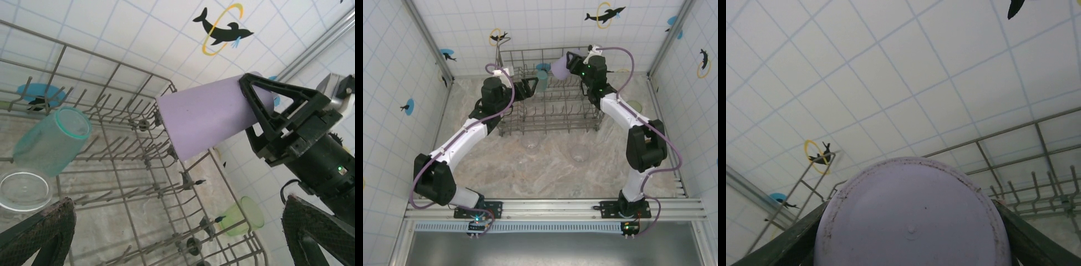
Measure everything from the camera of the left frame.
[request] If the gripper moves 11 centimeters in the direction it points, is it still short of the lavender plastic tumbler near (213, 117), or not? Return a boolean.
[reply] true
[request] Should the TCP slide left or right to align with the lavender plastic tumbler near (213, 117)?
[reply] right
